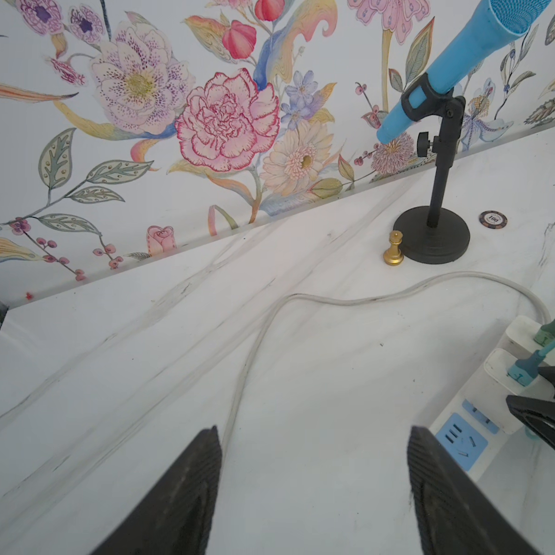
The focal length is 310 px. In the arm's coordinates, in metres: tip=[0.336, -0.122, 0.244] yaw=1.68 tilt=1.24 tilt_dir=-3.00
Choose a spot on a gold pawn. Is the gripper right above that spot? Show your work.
Gold pawn: pixel (391, 255)
Where the gripper would land: (342, 540)
Offset right in the image ~ 0.091 m
Offset up in the image ~ 0.298 m
Image right, in the arm's axes = (cos(yaw), sin(yaw)) = (cos(1.68), sin(1.68)) = (-0.109, 0.994)
Image up, in the arm's axes = (-sin(yaw), cos(yaw)) = (-0.994, -0.109)
Move = offset right * image right + offset up * image up = 0.091 * (-0.109, 0.994) + 0.298 * (-0.994, -0.109) = (-0.306, 0.058) m
New position = tip + move = (0.336, -0.122) + (-0.306, 0.058) = (0.030, -0.064) m
Length of the move = sqrt((-0.306)**2 + 0.058**2) = 0.311 m
Lined up (within 0.02 m)? 0.311 >= 0.02, so no
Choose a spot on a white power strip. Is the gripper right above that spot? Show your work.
White power strip: pixel (475, 424)
Where the gripper would land: (342, 540)
Offset right in the image ~ 0.127 m
Offset up in the image ~ 0.073 m
Image right, in the arm's axes = (cos(yaw), sin(yaw)) = (cos(1.68), sin(1.68)) = (-0.109, 0.994)
Image up, in the arm's axes = (-sin(yaw), cos(yaw)) = (-0.994, -0.109)
Move = offset right * image right + offset up * image up = 0.127 * (-0.109, 0.994) + 0.073 * (-0.994, -0.109) = (-0.086, 0.118) m
New position = tip + move = (0.336, -0.122) + (-0.086, 0.118) = (0.250, -0.004) m
Length of the move = sqrt((-0.086)**2 + 0.118**2) = 0.146 m
Lined up (within 0.02 m)? 0.146 >= 0.02, so no
